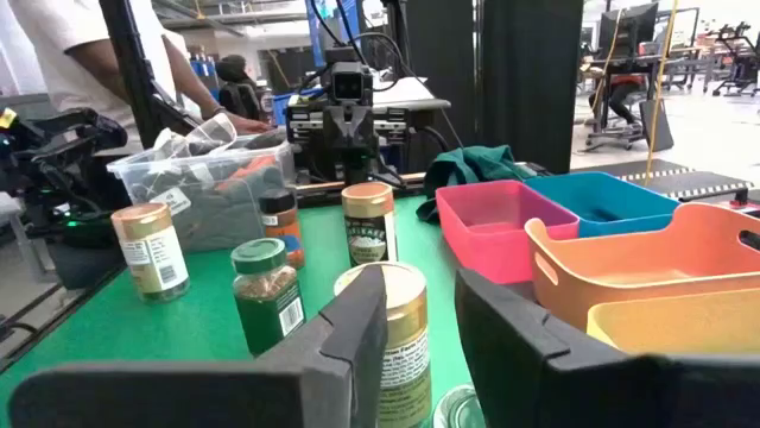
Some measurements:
> If the camera had to face the jar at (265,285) squarely, which way would it rotate, left or right?
Left
> Moving sideways at a steady speed, the orange tray at (686,259) would exit the picture quickest by heading which way, right or left?
Right
> If the orange tray at (686,259) were knocked straight sideways toward the closer of the photo's left and right edges, which edge would it head for, left or right?
Right
> Panning which way, right or left, would carry the jar out of view before it ever reaches the centre?
Right
